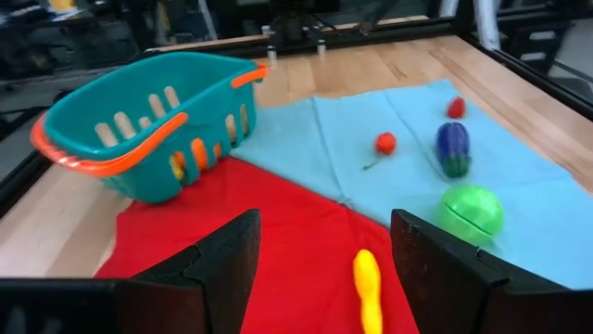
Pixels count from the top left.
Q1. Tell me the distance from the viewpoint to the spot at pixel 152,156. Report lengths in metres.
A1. Approximately 0.27 metres.

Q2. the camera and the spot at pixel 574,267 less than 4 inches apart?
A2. no

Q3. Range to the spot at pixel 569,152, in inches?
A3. It's about 13 inches away.

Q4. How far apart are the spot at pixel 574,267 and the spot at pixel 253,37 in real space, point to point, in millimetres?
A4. About 756 millimetres.

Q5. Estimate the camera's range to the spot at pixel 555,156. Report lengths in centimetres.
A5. Approximately 32 centimetres.

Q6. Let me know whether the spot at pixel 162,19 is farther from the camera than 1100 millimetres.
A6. yes

